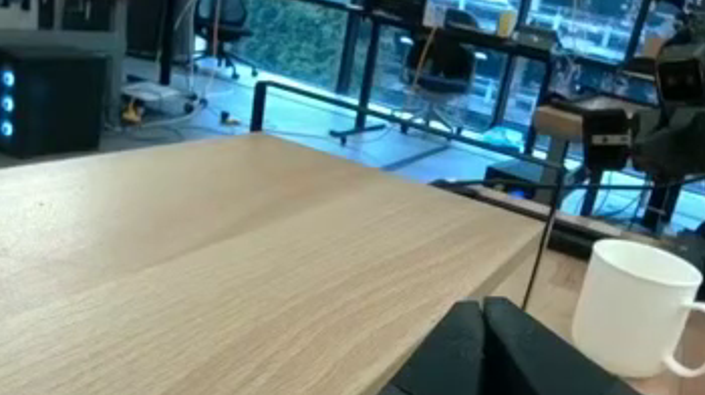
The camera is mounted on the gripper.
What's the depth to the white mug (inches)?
19.7

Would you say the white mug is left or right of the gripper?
right

